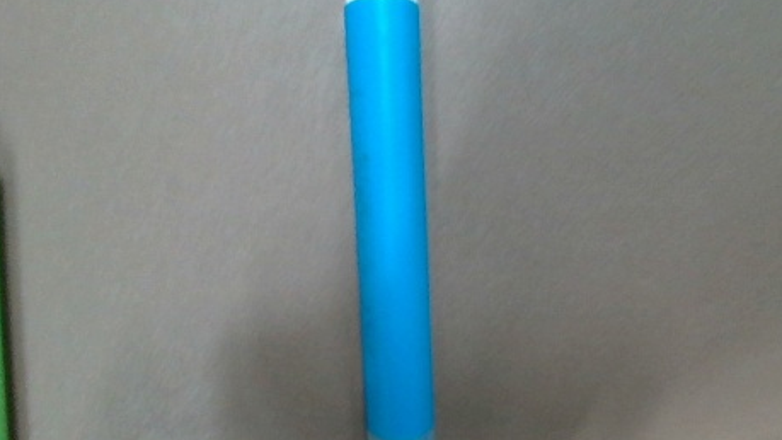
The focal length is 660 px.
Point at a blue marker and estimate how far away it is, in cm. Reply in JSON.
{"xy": [380, 7], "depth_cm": 12.4}
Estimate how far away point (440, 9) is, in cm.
14.6
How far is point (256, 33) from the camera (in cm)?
14.3
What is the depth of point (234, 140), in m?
0.14
